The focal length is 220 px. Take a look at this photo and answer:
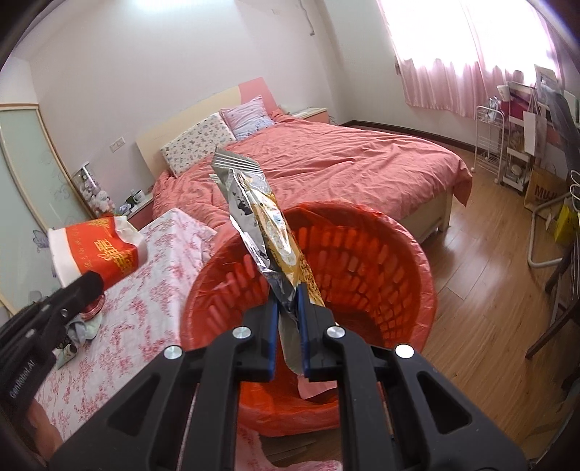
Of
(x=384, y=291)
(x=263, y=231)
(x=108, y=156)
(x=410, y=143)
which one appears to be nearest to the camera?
(x=263, y=231)

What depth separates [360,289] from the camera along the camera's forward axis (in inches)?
14.49

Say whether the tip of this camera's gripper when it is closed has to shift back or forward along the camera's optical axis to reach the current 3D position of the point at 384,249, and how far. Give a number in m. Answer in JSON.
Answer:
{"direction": "forward", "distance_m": 0.133}

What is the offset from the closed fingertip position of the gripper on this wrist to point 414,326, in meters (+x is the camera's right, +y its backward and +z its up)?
(0.102, -0.021, -0.037)

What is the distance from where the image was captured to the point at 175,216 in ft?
1.54

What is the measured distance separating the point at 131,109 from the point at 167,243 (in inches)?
87.74

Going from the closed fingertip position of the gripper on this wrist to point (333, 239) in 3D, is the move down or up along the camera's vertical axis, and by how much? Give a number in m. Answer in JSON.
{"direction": "up", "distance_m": 0.032}

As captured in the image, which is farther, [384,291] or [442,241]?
[442,241]

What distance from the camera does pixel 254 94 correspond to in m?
2.02

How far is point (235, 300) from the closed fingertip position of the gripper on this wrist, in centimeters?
21.3

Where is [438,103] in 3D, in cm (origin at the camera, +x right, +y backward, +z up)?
(146.6, -152.3, 130.0)

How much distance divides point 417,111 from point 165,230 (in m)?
2.57

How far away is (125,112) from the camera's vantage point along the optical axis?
60.67 inches

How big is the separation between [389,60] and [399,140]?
5.596 feet

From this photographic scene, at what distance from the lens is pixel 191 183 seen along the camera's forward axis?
58.86 inches

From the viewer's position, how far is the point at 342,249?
1.096 ft

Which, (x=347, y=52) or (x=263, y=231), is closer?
(x=263, y=231)

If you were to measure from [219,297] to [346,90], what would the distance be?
10.380ft

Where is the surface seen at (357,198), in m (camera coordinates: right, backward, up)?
(0.226, -0.695, 0.123)

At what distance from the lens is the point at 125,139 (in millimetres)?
1672

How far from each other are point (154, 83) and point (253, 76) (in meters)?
1.10

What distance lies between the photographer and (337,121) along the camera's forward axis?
2.75 metres

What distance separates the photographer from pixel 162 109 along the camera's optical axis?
174.2 cm

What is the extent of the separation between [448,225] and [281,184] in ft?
3.25

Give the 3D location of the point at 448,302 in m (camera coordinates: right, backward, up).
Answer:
(0.709, -0.766, -0.292)

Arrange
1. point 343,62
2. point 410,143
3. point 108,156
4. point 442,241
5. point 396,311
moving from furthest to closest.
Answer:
point 343,62 → point 108,156 → point 442,241 → point 410,143 → point 396,311

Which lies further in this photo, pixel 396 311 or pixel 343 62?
pixel 343 62
